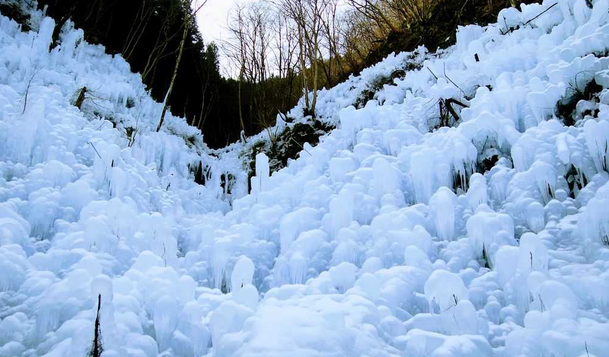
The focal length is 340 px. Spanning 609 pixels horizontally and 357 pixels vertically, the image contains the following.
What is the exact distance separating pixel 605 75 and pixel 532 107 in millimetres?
666

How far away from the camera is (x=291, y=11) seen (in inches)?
321

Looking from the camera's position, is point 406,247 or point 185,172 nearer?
point 406,247

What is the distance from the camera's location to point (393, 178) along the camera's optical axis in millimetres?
3589

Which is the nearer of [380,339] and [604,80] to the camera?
[380,339]

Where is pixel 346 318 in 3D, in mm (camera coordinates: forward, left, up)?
(2118, -261, -865)

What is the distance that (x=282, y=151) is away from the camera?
7514 millimetres

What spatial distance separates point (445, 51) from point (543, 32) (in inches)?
74.9

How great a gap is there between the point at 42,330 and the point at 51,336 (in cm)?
10

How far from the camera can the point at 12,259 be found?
101 inches

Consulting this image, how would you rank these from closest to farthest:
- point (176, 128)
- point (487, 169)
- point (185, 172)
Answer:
point (487, 169), point (185, 172), point (176, 128)

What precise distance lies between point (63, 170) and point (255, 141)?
5.27 m

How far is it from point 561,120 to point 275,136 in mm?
5697

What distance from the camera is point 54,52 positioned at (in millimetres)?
6219

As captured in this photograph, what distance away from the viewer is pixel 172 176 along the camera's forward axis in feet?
20.0

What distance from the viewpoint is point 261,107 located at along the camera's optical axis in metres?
11.7

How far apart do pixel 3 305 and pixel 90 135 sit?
10.1 ft

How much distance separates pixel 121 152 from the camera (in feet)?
16.9

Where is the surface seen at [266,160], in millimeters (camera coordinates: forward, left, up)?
(4921, 550, 260)

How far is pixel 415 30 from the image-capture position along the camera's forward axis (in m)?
7.94

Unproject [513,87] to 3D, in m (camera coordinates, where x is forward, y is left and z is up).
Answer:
(3.78, -2.32, 1.00)

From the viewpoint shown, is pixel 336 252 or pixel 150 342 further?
pixel 336 252

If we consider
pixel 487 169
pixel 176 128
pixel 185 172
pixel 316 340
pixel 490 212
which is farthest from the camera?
pixel 176 128
